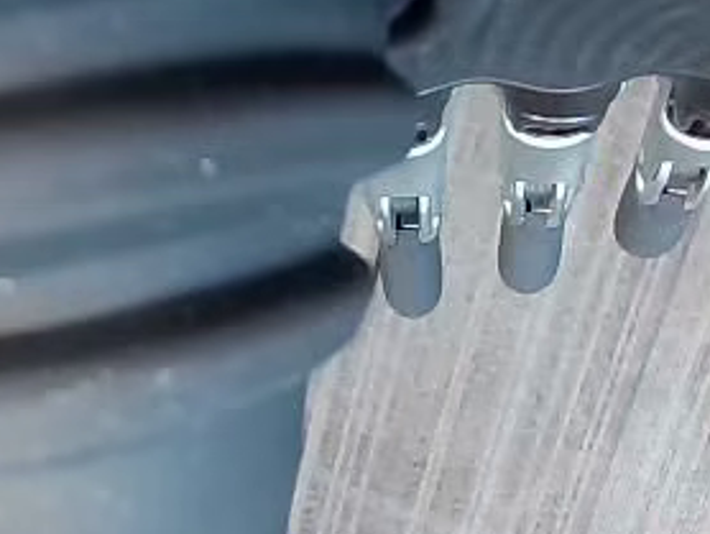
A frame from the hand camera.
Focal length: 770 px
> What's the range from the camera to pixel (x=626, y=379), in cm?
55.8 centimeters
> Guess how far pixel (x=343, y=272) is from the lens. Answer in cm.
6.8 centimeters
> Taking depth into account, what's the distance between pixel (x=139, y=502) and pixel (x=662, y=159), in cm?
13.9 centimeters
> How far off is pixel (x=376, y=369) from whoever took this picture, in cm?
61.6 centimeters
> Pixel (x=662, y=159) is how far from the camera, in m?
0.165 meters
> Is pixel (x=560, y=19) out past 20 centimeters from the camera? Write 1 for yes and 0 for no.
0
